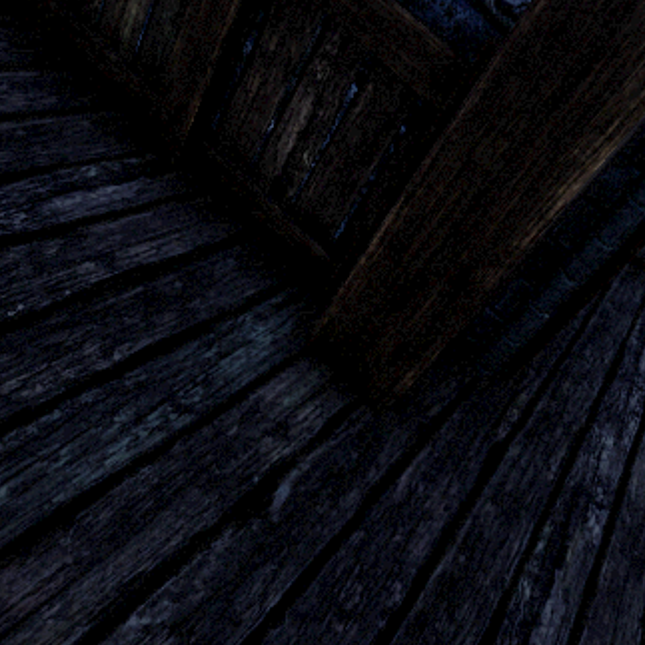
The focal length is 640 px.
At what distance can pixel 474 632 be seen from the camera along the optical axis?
1777 millimetres

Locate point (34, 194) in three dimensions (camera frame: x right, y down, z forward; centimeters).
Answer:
(-86, -40, 219)

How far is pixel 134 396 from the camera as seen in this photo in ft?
6.07

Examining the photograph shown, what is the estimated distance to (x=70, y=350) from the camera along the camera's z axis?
6.13ft

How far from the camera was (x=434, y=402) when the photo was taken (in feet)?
7.68

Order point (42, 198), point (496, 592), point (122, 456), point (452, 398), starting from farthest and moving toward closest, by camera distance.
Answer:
point (452, 398), point (42, 198), point (496, 592), point (122, 456)

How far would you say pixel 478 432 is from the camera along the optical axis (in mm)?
2332

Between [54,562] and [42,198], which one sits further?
[42,198]

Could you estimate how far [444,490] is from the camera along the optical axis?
2078 mm

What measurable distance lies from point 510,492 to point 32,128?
2.07 meters

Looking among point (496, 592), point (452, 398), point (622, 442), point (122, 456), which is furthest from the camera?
point (622, 442)

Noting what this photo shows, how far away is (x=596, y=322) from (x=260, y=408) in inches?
86.1

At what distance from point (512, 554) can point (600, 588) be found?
0.37 m

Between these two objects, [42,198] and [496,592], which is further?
[42,198]

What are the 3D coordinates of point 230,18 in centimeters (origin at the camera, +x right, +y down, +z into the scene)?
(-28, -100, 217)

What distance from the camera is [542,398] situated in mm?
2657

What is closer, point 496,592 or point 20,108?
point 496,592

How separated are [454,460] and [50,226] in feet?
4.88

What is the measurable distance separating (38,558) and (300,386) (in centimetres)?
86

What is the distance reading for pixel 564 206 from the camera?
5.15 feet

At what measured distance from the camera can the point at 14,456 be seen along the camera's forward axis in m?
1.62

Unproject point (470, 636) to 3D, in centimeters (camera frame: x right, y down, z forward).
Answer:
(42, 88, 176)

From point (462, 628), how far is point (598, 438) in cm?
124
